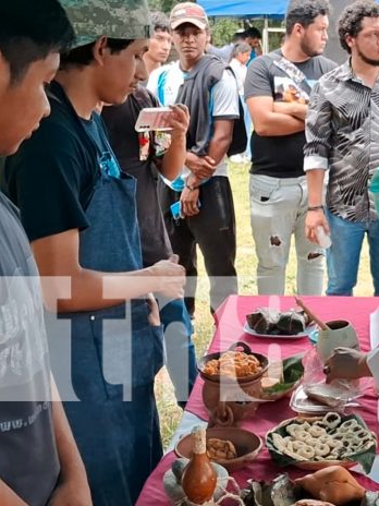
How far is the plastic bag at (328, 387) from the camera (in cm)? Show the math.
Edge pixels: (304, 383), (348, 405)
Real size ≈ 14.0 cm
Size in the image = √((348 - 304)² + (405 - 383)²) = 49 px
Focal length ≈ 710 px
Depth = focal length × real size / size in the image = 710 × 14.0 / 49 = 202.9 cm
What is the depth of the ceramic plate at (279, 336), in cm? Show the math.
Edge pixels: (243, 329), (315, 330)
Real size ≈ 26.1 cm
Size in the image = √((315 - 243)² + (330 - 329)²) = 72 px
Depth = focal length × real size / size in the image = 710 × 26.1 / 72 = 257.4 cm
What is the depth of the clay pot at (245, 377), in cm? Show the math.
Edge pixels: (234, 343), (233, 426)
Real size ≈ 22.4 cm
Size in the image = √((234 - 233)² + (426 - 343)²) = 83 px
Depth = focal length × real size / size in the image = 710 × 22.4 / 83 = 191.6 cm
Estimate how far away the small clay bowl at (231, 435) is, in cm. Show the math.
Edge pixels: (182, 437), (257, 456)
Real size ≈ 19.0 cm
Size in the image = √((257 - 182)² + (456 - 437)²) = 77 px
Depth = focal length × real size / size in the image = 710 × 19.0 / 77 = 175.2 cm
